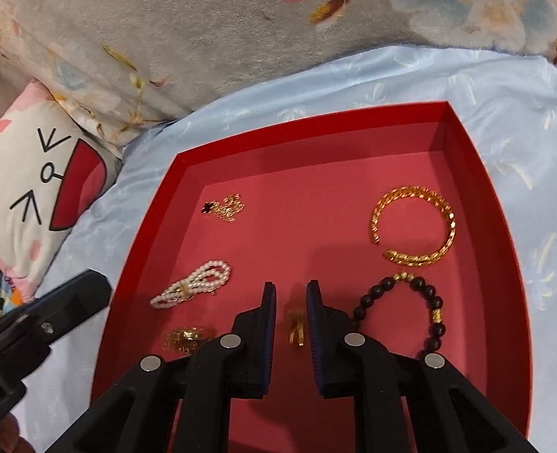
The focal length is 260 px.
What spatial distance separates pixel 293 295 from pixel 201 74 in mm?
314

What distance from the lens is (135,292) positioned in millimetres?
176

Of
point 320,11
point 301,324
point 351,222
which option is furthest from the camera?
point 320,11

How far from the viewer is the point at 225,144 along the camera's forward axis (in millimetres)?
217

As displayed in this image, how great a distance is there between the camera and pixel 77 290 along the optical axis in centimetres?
8.8

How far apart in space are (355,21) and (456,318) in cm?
29.0

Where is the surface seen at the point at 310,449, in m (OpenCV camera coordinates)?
(0.016, 0.125, 0.106)

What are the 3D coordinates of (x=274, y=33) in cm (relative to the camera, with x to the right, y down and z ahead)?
(-0.7, -22.3, 24.2)

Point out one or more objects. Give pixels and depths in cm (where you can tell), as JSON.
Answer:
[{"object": "black bead bracelet", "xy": [410, 310]}, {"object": "pearl bow clip", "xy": [191, 284], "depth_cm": 18.6}, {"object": "red tray", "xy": [511, 322]}, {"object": "dark charm", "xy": [223, 205], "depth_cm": 23.6}, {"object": "gold open bangle", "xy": [415, 225]}, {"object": "white cat-face cushion", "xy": [32, 178]}]

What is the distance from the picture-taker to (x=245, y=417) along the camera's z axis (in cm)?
12.9

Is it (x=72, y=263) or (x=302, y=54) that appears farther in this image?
(x=72, y=263)

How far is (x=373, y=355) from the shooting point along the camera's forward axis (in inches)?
2.69

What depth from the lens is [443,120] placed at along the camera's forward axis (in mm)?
153

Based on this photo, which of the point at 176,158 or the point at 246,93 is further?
the point at 246,93

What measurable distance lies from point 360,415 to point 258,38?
33.9 cm

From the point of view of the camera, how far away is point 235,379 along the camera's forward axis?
66 mm

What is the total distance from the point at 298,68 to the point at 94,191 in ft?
1.455

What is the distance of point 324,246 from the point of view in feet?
0.574
